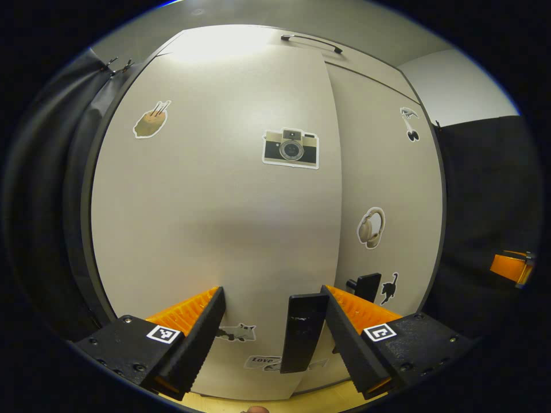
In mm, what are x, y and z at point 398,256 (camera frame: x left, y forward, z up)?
(-164, 197, -74)

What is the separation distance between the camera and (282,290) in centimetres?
14.3

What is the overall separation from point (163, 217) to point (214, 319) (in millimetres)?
99

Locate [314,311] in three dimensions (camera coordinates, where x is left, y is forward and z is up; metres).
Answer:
(-0.032, 0.123, -0.095)

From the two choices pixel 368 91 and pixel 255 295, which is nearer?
pixel 255 295

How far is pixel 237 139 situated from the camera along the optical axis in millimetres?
146

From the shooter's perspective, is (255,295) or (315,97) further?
(315,97)

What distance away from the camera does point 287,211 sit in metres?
0.148

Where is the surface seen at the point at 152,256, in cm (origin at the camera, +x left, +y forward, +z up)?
(10.6, 12.7, -4.8)

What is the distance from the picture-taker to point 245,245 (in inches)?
5.54

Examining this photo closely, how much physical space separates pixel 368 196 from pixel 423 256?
15.9cm

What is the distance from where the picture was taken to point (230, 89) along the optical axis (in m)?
0.150

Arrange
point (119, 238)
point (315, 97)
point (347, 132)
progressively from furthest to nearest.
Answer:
point (347, 132)
point (315, 97)
point (119, 238)

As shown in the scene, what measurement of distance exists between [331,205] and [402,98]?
313 mm

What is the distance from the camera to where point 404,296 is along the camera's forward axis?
0.200 m

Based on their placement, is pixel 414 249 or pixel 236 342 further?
pixel 414 249

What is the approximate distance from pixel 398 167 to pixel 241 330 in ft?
0.932

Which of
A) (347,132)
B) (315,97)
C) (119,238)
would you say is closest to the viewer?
(119,238)

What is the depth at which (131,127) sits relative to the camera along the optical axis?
131 mm

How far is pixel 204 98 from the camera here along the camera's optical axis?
0.145 meters

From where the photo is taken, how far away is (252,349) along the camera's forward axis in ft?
0.440

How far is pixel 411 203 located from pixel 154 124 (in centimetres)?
32.6

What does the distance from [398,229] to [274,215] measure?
0.170m
